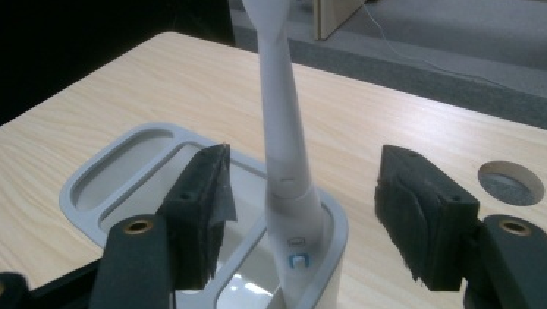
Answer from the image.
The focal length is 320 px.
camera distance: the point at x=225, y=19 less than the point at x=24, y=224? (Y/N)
N
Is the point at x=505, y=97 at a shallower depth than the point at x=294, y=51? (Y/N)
Y
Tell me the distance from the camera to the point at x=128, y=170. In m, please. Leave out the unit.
0.20
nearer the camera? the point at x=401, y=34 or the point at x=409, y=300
point at x=409, y=300
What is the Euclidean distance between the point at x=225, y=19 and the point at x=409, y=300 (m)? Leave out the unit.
1.37
